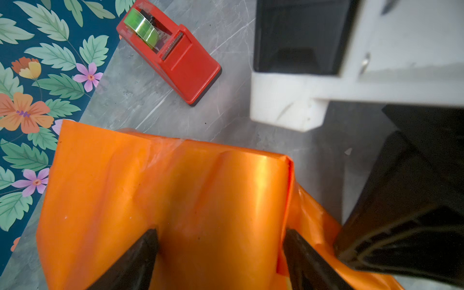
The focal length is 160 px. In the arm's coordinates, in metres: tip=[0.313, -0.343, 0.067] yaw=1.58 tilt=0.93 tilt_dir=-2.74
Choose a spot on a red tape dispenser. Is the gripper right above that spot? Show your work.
Red tape dispenser: at (179, 48)
Where the gripper would land: (221, 240)
Error right in the picture ≈ -0.045 m
Error up in the picture ≈ 0.161 m
Picture right, in the arm's axes = (cos(yaw), sin(yaw)) = (cos(1.58), sin(1.58)) = (-0.009, 1.000)
Picture up, in the arm's axes = (-sin(yaw), cos(yaw)) = (-1.000, -0.009)
Move = error right × picture right + error up × picture up = -0.045 × (-0.009, 1.000) + 0.161 × (-1.000, -0.009) = (-0.161, -0.046) m
Target = tip + move = (0.313, -0.343) + (-0.161, -0.046) = (0.152, -0.389) m
Length of the move = √((-0.161)² + (-0.046)²) = 0.167 m
Lined up (within 0.02 m)? 0.167 ≥ 0.02, so no
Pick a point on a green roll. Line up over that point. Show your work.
Green roll: at (136, 21)
Where the gripper would land: (221, 240)
Error right in the picture ≈ -0.104 m
Error up in the picture ≈ 0.218 m
Picture right, in the arm's axes = (cos(yaw), sin(yaw)) = (cos(1.58), sin(1.58)) = (-0.009, 1.000)
Picture up, in the arm's axes = (-sin(yaw), cos(yaw)) = (-1.000, -0.009)
Move = error right × picture right + error up × picture up = -0.104 × (-0.009, 1.000) + 0.218 × (-1.000, -0.009) = (-0.217, -0.106) m
Target = tip + move = (0.313, -0.343) + (-0.217, -0.106) = (0.096, -0.449) m
Length of the move = √((-0.217)² + (-0.106)²) = 0.242 m
Lined up before moving (within 0.02 m)? 0.242 ≥ 0.02, so no
